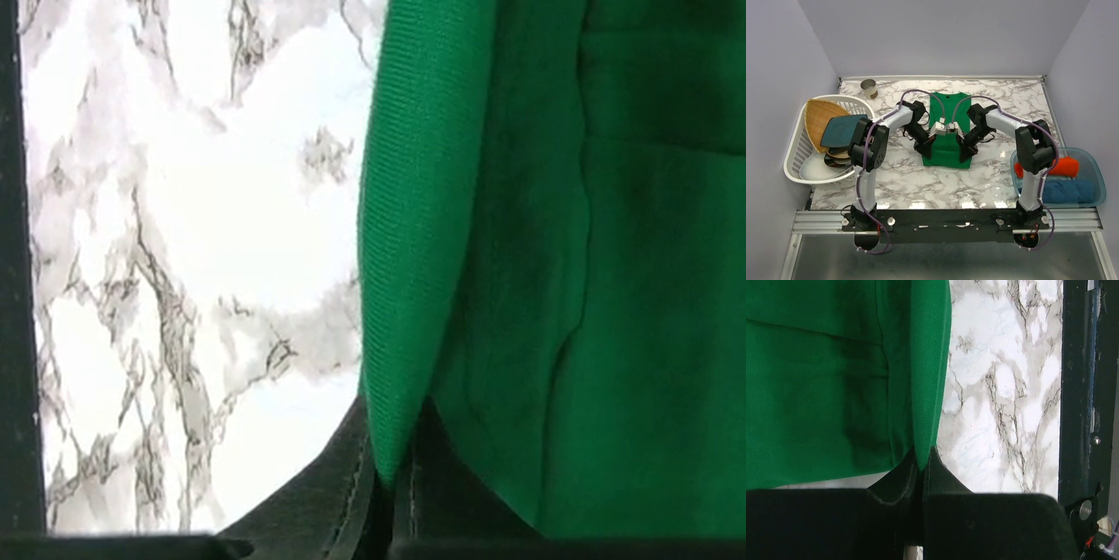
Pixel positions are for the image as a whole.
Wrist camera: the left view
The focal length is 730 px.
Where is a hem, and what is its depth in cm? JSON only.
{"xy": [422, 239], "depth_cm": 10.4}
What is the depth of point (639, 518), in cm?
16.1
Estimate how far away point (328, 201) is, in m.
0.204
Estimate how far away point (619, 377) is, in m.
0.161
